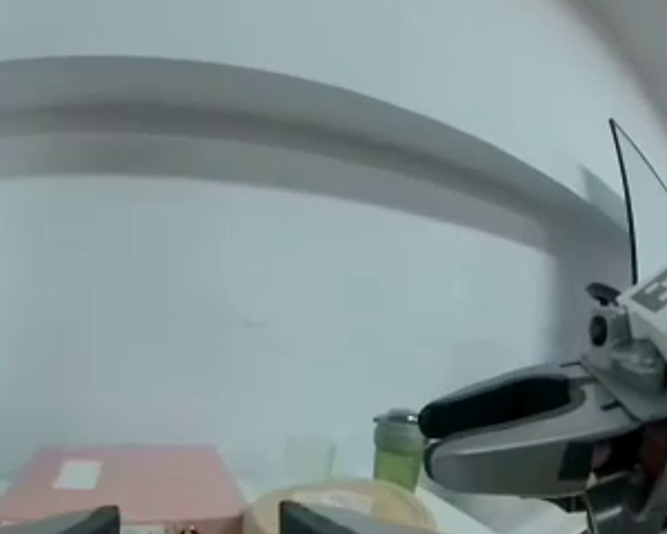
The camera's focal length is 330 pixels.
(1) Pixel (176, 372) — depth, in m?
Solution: Estimated at 0.570 m.
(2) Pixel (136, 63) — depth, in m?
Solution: Estimated at 0.488 m.
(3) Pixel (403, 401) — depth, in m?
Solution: Estimated at 0.838 m.
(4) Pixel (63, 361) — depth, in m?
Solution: Estimated at 0.461 m.
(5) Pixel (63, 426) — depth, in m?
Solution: Estimated at 0.436 m.
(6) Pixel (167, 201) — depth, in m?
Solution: Estimated at 0.619 m.
